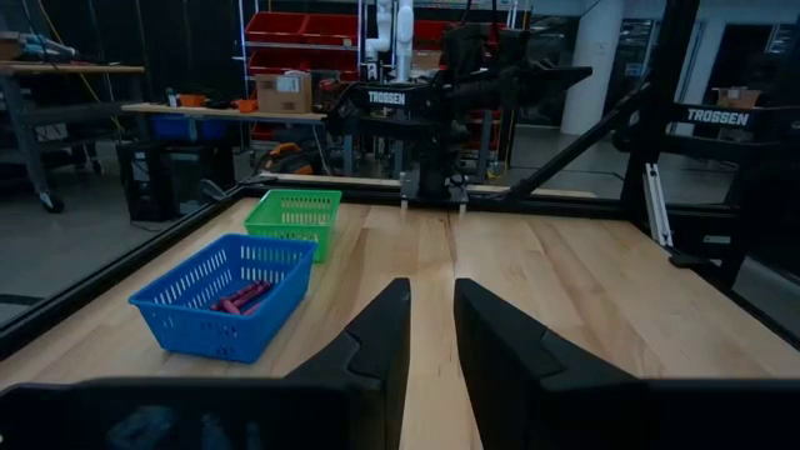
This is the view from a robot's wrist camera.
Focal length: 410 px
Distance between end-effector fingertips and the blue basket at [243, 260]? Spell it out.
Forty centimetres
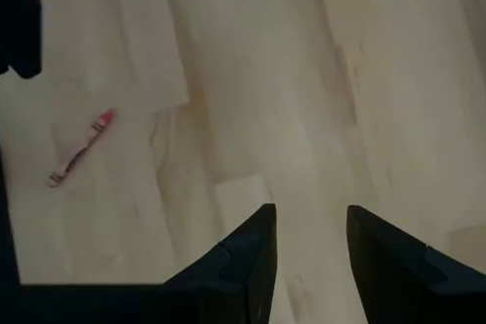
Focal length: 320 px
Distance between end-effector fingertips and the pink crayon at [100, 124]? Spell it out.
Twenty-seven centimetres
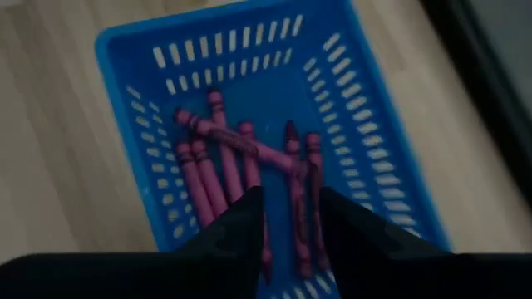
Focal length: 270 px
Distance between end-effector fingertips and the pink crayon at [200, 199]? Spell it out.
Six centimetres
